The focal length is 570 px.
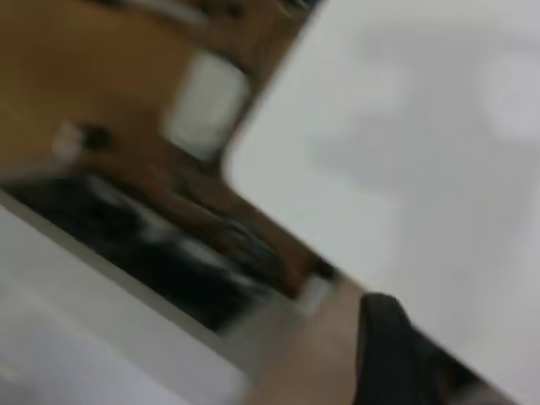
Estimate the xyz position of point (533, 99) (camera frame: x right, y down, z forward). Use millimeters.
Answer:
(184, -72, 405)

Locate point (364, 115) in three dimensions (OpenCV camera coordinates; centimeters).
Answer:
(7.4, -6.8, 44.9)

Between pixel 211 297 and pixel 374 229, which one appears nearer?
pixel 374 229

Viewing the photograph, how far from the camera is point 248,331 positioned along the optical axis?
1.043 meters

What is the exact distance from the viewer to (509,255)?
423 millimetres

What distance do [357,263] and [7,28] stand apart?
153.8 cm

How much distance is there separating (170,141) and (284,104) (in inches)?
42.35

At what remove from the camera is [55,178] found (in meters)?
1.359

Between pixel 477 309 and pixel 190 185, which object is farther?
pixel 190 185

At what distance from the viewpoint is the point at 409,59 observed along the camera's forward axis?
43.2cm

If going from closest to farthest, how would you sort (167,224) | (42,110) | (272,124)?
(272,124) < (167,224) < (42,110)

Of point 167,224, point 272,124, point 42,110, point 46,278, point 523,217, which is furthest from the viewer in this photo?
point 42,110

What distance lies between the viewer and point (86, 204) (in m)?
1.284

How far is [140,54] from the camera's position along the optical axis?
1.508 metres

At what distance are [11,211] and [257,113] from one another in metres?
0.670

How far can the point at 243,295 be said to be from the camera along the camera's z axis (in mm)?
1206

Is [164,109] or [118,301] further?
[164,109]

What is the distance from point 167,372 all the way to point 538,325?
1.831ft

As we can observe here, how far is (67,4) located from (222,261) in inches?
32.77

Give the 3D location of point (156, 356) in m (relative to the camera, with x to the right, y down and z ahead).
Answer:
(-0.167, 0.229, 0.852)

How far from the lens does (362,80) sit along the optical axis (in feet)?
1.465

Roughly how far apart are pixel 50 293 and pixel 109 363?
0.142 metres

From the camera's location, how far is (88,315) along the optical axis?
0.860 meters
